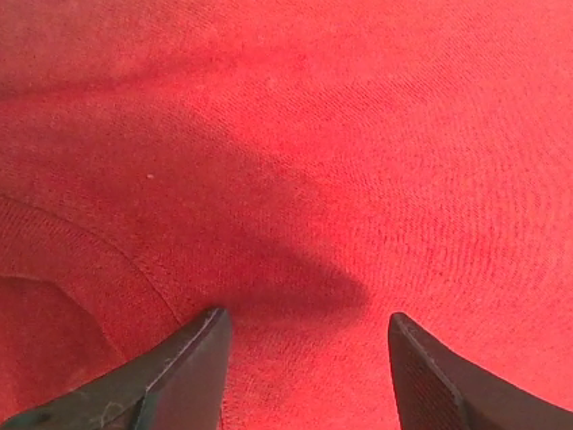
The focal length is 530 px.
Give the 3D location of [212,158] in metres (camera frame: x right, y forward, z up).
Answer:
(-0.018, 0.133, 0.014)

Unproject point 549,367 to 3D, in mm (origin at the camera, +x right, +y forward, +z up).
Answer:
(94, 182, -54)

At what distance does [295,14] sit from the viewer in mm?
132

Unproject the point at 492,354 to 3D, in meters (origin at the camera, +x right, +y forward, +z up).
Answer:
(0.070, 0.173, -0.047)

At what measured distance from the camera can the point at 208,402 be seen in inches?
4.83

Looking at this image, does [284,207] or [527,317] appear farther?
[527,317]

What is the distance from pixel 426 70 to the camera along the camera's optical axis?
0.470 ft

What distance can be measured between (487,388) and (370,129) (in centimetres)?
7.8

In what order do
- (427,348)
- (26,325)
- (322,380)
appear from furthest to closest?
(322,380) > (26,325) > (427,348)

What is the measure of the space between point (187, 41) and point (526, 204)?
4.22 inches

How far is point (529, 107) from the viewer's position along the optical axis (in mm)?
152

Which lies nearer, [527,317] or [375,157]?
[375,157]

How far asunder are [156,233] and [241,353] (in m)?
0.043

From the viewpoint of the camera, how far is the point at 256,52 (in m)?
0.132

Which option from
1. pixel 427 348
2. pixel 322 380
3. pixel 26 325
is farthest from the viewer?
pixel 322 380

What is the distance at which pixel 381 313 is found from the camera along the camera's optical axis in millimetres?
157

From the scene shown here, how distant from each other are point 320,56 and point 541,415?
9.7 cm

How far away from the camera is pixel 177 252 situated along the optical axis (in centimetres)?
13.9

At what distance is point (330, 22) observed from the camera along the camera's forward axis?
0.441 feet

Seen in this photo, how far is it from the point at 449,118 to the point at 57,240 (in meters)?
0.107

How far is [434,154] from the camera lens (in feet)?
0.485

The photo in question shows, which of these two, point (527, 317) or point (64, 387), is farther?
point (527, 317)
